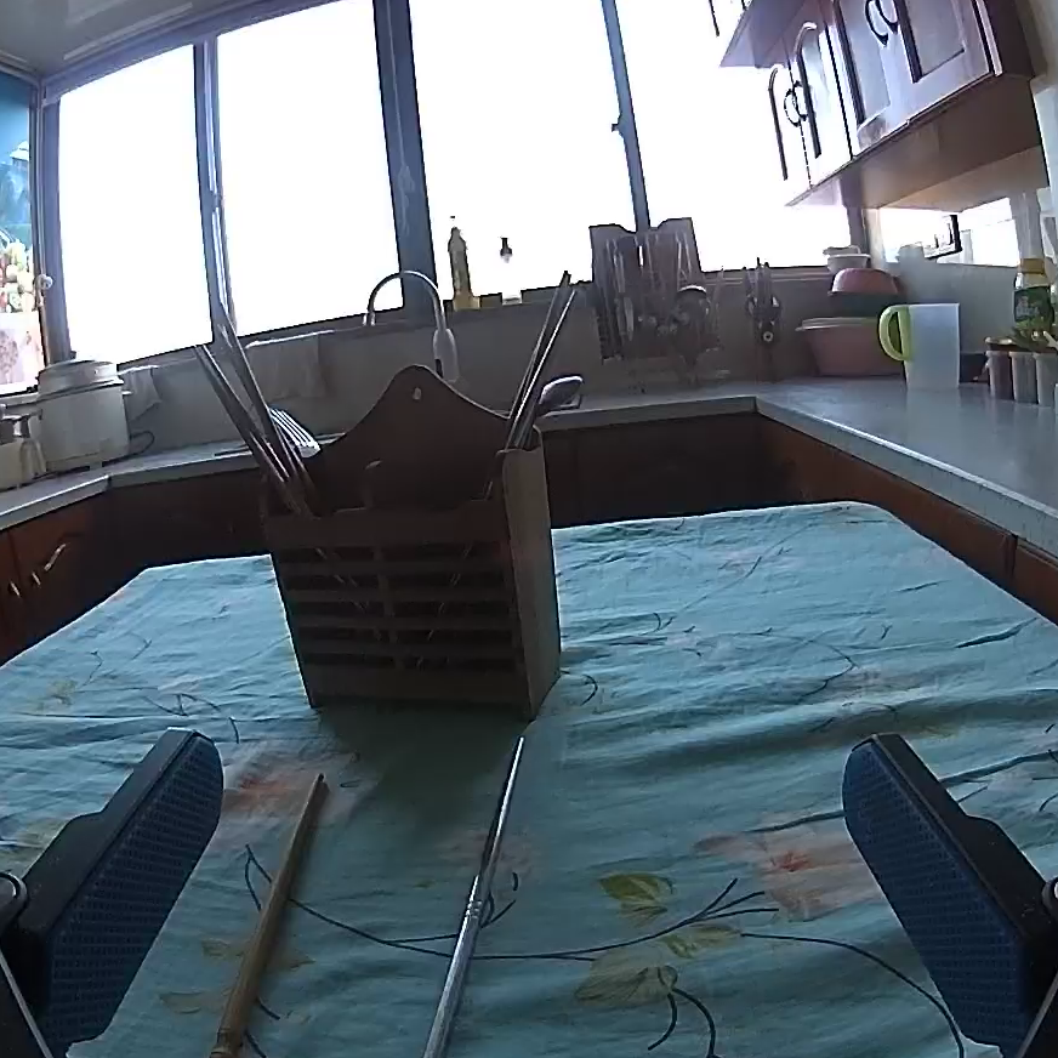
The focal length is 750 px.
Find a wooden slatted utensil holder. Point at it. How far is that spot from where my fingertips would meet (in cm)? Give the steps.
Where the fingertips would meet: pixel (533, 725), depth ≈ 12.9 cm
Wooden slatted utensil holder: pixel (421, 597), depth ≈ 38.4 cm
Ahead = object depth − fingertip depth = 38.4 − 12.9 = 25.5 cm
Right of the fingertips ≈ -5.6 cm
Down from the fingertips ≈ 0.4 cm
Straight-line distance = √(ahead² + right² + down²) = √(25.5² + (-5.6)² + 0.4²) = 26.1 cm
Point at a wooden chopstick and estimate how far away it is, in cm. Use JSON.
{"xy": [232, 1013], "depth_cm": 18.6}
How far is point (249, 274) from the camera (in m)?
2.159
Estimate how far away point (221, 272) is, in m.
2.149
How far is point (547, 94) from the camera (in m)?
1.969
